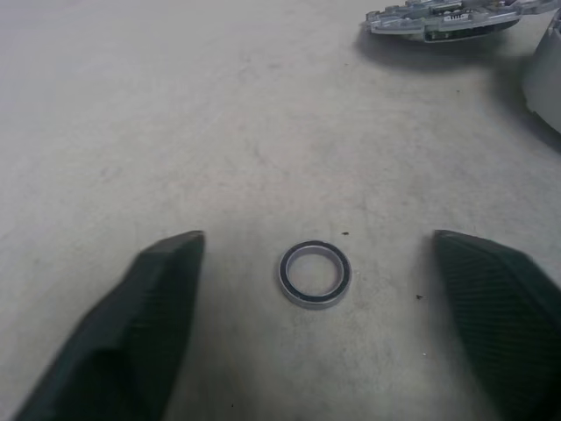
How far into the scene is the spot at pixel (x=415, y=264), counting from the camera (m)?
About 0.085 m.
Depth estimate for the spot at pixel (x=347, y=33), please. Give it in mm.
About 160 mm.
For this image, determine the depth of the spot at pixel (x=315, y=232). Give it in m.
About 0.094 m.
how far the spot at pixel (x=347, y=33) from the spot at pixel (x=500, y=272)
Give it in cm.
About 13.3 cm.
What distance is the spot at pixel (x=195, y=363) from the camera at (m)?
About 0.071 m.
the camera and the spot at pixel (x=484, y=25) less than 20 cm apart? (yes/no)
Yes.
